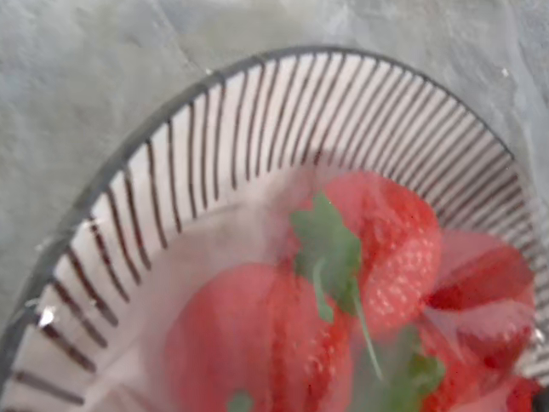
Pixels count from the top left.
the spot at pixel (363, 137) distance from viewpoint:
0.164 meters
the spot at pixel (375, 137) → the spot at pixel (74, 33) length:
0.086 meters
estimated depth of the spot at pixel (285, 395):
0.116 meters
the spot at pixel (230, 168) z distance from camera:
0.136 meters
further back: the spot at pixel (380, 28) or the spot at pixel (375, 137):
the spot at pixel (380, 28)
larger camera distance the spot at pixel (74, 33) or the spot at pixel (248, 33):
the spot at pixel (248, 33)
estimated 3D distance, the spot at pixel (248, 33) to the spot at pixel (230, 168):
0.053 meters
